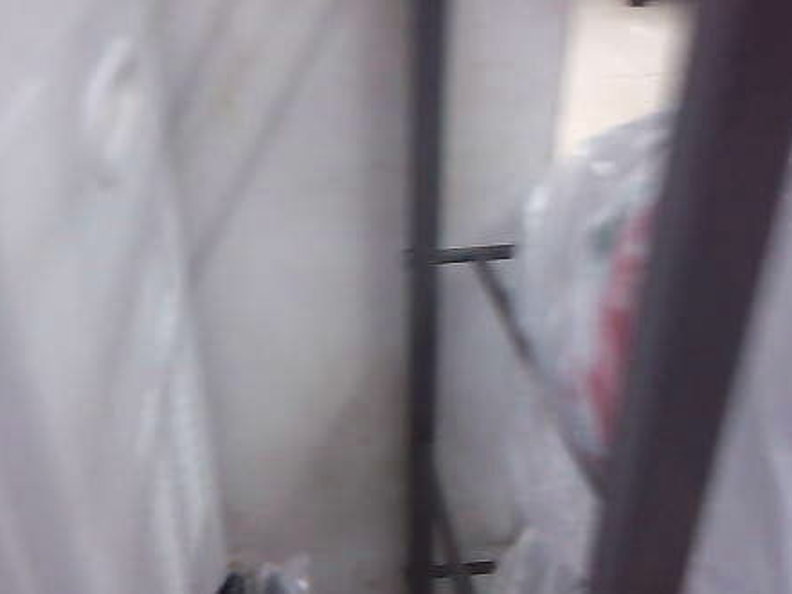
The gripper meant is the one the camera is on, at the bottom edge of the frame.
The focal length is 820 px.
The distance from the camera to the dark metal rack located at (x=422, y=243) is 534 mm.
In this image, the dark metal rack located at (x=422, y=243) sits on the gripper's right.
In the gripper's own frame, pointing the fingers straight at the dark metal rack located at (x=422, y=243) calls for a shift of 65 mm right and 190 mm down.
